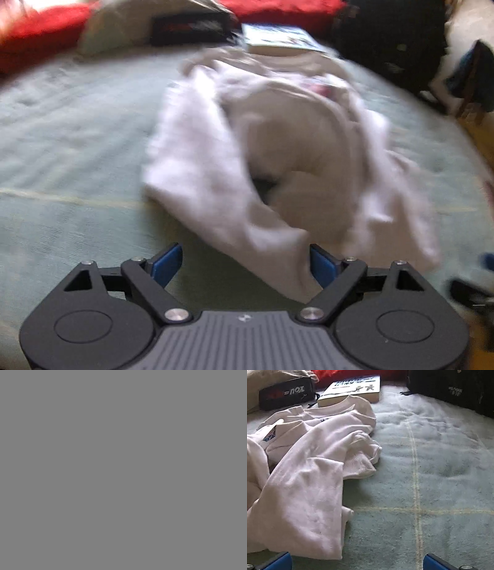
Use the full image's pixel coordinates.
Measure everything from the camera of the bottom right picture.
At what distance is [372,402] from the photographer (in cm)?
55.8

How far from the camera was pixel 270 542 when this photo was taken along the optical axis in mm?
171

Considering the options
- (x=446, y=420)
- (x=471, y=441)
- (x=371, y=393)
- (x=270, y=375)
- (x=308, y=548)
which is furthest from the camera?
(x=270, y=375)

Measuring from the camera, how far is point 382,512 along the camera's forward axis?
23.8 cm

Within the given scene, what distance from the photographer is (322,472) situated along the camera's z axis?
0.230 m

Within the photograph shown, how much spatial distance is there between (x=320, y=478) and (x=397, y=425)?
0.253 m

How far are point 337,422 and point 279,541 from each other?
217 mm

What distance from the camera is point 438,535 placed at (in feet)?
0.693

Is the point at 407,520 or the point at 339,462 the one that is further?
the point at 339,462

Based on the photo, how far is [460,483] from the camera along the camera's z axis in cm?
28.0

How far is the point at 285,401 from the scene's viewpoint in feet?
2.108

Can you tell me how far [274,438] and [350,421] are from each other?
14.1 centimetres

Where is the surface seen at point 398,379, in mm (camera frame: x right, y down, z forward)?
(118, -380, 785)

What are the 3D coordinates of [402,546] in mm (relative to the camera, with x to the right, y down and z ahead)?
(34, 80, 204)

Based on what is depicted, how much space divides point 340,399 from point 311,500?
44.6 centimetres

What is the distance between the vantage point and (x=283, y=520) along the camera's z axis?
6.98 inches

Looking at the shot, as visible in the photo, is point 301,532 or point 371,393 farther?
point 371,393

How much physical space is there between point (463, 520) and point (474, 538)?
0.028 metres

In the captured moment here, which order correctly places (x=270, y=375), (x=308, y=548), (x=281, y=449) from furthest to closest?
(x=270, y=375), (x=281, y=449), (x=308, y=548)

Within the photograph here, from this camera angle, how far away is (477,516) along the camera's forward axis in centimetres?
23.0

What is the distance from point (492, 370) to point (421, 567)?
59.6 centimetres

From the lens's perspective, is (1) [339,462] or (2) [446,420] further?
(2) [446,420]

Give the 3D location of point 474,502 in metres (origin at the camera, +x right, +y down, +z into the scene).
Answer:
(0.141, 0.038, 0.250)
